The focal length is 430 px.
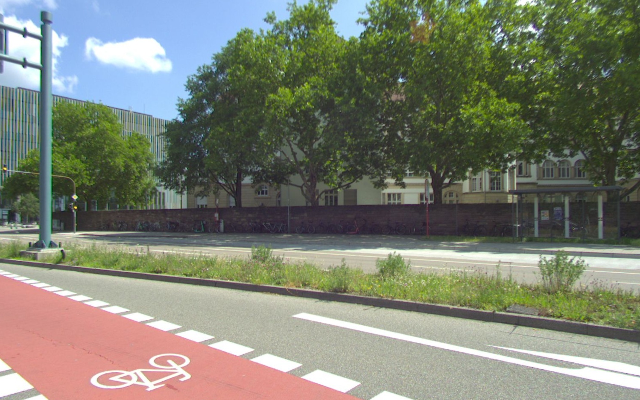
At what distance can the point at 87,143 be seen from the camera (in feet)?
167

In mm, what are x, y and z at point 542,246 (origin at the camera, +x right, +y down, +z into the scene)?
(9859, 2027, 19301)

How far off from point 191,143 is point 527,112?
25.3 metres

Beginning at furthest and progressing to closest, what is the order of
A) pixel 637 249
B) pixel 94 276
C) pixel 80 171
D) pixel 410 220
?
pixel 80 171 → pixel 410 220 → pixel 637 249 → pixel 94 276

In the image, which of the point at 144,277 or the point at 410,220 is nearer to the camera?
the point at 144,277

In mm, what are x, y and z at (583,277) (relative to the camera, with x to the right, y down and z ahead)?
(4001, 1147, 6622)

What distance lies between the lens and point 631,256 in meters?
15.8

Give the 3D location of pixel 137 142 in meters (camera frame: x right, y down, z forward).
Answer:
(-24.87, -7.65, 57.16)

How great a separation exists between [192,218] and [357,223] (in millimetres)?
16839

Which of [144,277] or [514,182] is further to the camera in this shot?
[514,182]

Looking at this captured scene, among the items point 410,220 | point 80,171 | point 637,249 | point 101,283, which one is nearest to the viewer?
point 101,283

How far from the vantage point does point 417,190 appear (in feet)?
196

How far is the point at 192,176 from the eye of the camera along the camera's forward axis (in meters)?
36.9

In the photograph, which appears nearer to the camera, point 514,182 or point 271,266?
point 271,266

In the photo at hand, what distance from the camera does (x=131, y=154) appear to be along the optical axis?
2137 inches

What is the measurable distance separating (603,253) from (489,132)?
8.87m

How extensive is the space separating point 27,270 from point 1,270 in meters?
0.86

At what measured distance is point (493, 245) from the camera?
20.7m

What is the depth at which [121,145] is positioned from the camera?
49.5m

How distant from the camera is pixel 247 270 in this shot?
8.55 metres

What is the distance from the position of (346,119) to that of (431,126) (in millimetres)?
5686

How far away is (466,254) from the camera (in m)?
18.3

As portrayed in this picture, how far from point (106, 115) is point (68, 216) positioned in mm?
13215
